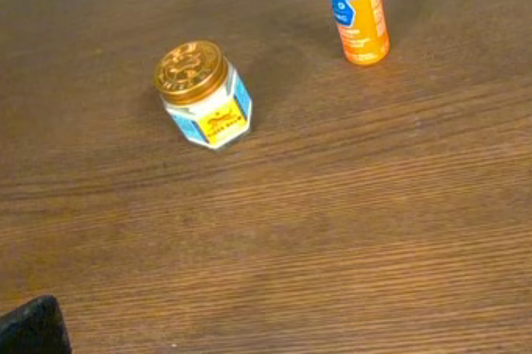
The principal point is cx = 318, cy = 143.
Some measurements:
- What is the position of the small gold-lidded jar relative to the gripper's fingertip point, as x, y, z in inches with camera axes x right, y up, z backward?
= (-2.3, 2.3, -6.6)
